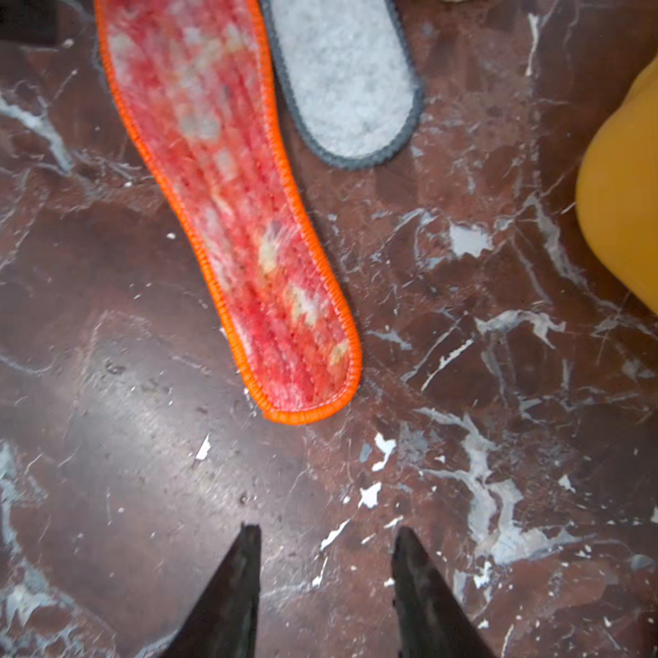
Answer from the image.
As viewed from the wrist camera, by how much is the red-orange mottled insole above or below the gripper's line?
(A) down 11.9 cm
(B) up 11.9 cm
B
